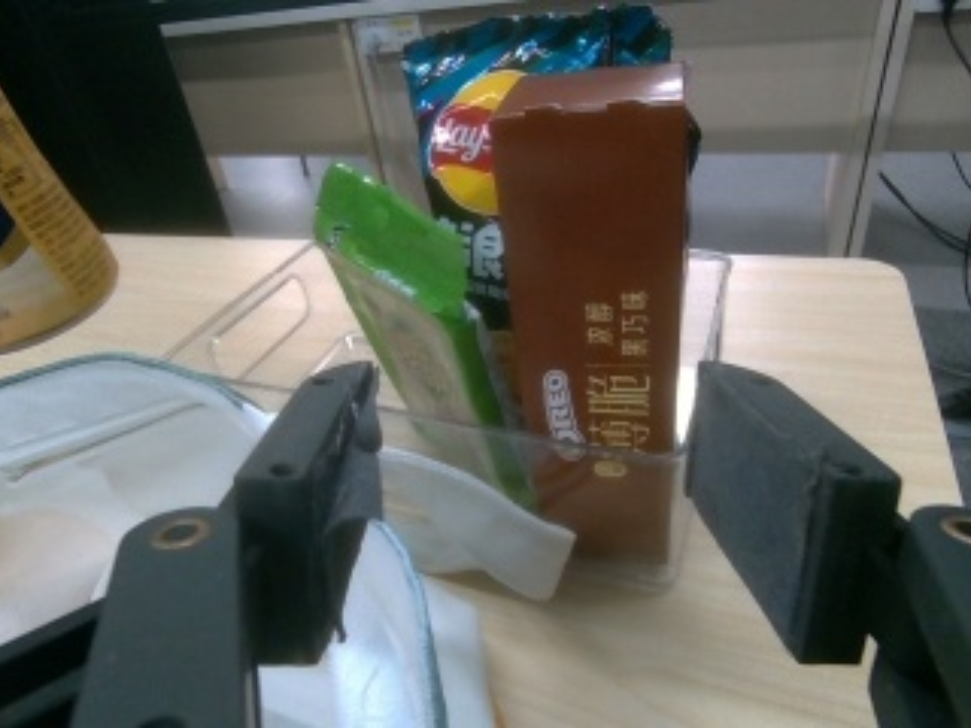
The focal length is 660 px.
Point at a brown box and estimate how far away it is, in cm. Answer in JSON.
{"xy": [593, 128], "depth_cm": 17.2}
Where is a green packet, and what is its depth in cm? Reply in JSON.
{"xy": [395, 256], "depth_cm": 24.2}
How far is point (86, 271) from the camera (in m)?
0.211
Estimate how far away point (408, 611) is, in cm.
13.5
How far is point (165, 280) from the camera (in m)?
0.601
